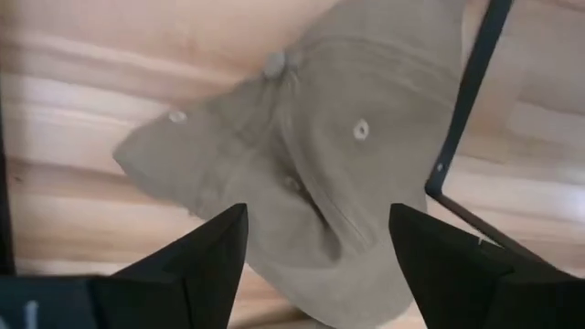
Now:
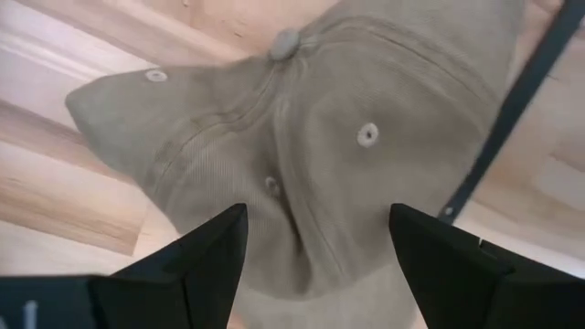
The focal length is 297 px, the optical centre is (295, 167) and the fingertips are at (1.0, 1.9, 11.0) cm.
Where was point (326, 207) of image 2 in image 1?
[343, 194]
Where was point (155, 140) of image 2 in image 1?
[195, 171]
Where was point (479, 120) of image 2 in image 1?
[445, 98]
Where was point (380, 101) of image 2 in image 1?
[365, 102]
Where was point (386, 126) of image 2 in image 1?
[373, 120]
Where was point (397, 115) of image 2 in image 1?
[380, 109]
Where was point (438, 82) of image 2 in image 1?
[406, 77]
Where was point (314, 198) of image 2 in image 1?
[332, 190]
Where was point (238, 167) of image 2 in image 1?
[264, 176]
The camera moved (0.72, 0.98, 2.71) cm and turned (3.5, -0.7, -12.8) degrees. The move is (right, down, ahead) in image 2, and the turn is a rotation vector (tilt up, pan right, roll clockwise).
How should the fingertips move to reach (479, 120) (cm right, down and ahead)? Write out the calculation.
Same point in image 1: (445, 98)
Lens distortion: small
With the camera's turn undone = (445, 98) rotated by (-3.5, 0.7, 12.8) degrees = (458, 151)
Disparity in y = 151 - 120 = 31 px
Pixels from centre = 151 - 167 = -16 px
Depth = (focal length × move down - pixels from centre × move ahead) / disparity = (297 × 0.98 - (-16) × 2.71) / 31 = (291.06 - (-43.36)) / 31 = 334.42 / 31 = 10.8 cm
Right of the camera = (x - centre x) × depth / focal length = (479 - 295) × 10.8 / 297 = 6.7 cm
Down from the camera = (y - centre y) × depth / focal length = (120 - 167) × 10.8 / 297 = -1.7 cm
Offset = (right, down, depth) - fingertips = (6.7, -1.7, 10.8) - (1.0, 1.9, 11.0) = (5.7, -3.6, -0.2) cm
Between the fingers? no
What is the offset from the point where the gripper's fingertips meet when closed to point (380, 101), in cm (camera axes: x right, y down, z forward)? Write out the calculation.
Same point in image 1: (365, 102)
Lens distortion: small
With the camera's turn undone = (365, 102) rotated by (-3.5, 0.7, 12.8) degrees = (379, 138)
Disparity in y = 138 - 101 = 37 px
Pixels from centre = 138 - 167 = -29 px
Depth = (focal length × move down - pixels from centre × move ahead) / disparity = (297 × 0.98 - (-29) × 2.71) / 37 = (291.06 - (-78.59)) / 37 = 369.65 / 37 = 10.0 cm
Right of the camera = (x - centre x) × depth / focal length = (380 - 295) × 10.0 / 297 = 2.9 cm
Down from the camera = (y - centre y) × depth / focal length = (101 - 167) × 10.0 / 297 = -2.2 cm
Offset = (right, down, depth) - fingertips = (2.9, -2.2, 10.0) - (1.0, 1.9, 11.0) = (1.9, -4.1, -1.0) cm
Between the fingers? no
